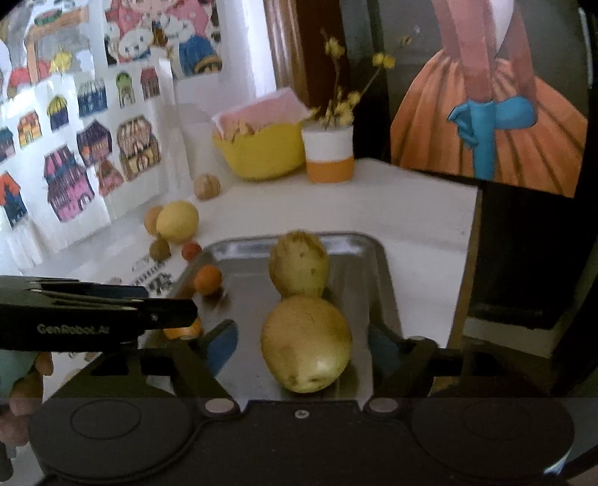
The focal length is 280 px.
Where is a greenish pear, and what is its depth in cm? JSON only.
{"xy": [299, 264], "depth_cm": 21.4}
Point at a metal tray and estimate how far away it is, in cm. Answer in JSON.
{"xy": [354, 239], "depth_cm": 28.6}
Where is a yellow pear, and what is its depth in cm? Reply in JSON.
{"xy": [306, 344], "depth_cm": 14.5}
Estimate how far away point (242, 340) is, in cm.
21.0
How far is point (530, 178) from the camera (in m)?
0.552
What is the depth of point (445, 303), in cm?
21.1
